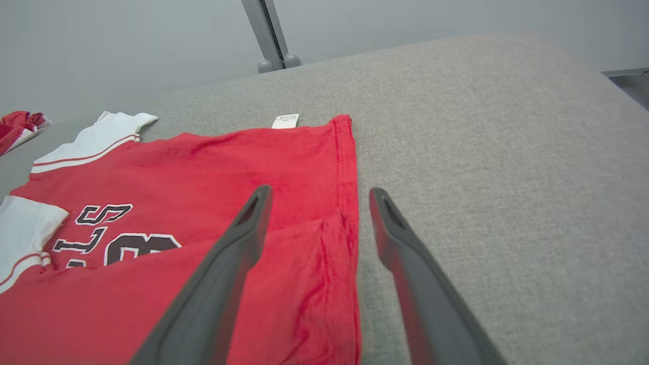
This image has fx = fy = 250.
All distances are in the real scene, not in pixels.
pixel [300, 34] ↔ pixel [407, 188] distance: 54.1 centimetres
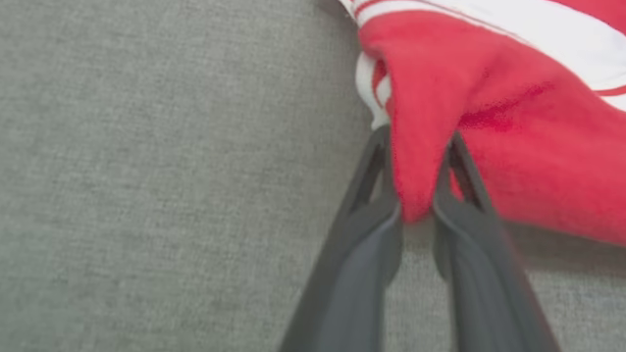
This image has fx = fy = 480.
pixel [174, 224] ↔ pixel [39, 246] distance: 3.9 centimetres
